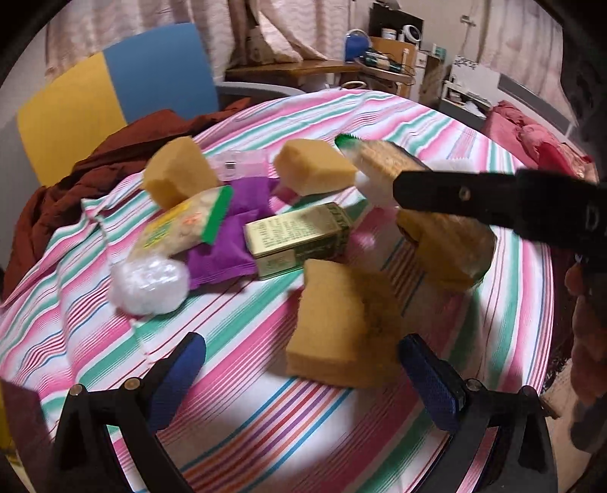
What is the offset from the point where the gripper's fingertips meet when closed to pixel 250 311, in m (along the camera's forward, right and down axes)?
(0.024, -0.034, -0.003)

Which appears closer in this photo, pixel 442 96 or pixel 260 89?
pixel 260 89

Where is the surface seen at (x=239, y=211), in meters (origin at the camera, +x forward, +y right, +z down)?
(0.181, -0.050, -0.044)

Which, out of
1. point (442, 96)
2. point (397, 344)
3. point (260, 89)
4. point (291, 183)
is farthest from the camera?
point (442, 96)

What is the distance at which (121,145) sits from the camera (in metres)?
0.30

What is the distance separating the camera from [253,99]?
0.61 meters

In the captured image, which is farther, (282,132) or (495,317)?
(282,132)

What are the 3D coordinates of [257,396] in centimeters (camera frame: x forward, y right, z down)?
(12.0, -2.6, 7.7)

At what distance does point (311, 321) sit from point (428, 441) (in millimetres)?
109

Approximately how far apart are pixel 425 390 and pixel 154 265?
0.543 ft

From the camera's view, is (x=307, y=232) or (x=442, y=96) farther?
(x=442, y=96)

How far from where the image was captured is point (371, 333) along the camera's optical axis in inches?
4.46

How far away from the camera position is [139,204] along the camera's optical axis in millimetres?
227

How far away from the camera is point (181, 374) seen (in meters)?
0.08

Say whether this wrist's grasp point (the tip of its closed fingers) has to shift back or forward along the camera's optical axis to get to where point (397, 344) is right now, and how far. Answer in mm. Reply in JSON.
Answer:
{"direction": "back", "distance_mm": 20}

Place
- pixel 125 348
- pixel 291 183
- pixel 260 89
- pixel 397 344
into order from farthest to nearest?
pixel 260 89, pixel 291 183, pixel 125 348, pixel 397 344

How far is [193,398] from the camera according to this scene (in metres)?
0.12

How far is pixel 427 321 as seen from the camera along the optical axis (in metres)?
0.14

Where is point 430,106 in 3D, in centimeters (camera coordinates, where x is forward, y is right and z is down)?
(180.5, 140.4, -173.7)

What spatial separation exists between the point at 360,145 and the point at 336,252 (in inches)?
3.32

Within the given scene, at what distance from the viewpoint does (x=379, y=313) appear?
0.12m

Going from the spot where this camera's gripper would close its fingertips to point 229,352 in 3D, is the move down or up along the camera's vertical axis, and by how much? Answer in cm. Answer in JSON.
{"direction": "down", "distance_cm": 2.1}

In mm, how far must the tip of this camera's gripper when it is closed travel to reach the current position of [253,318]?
38

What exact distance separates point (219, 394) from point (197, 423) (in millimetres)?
25

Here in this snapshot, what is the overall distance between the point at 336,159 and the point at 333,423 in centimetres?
21.9

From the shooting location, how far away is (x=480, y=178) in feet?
0.20

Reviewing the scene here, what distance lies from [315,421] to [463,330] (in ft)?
0.40
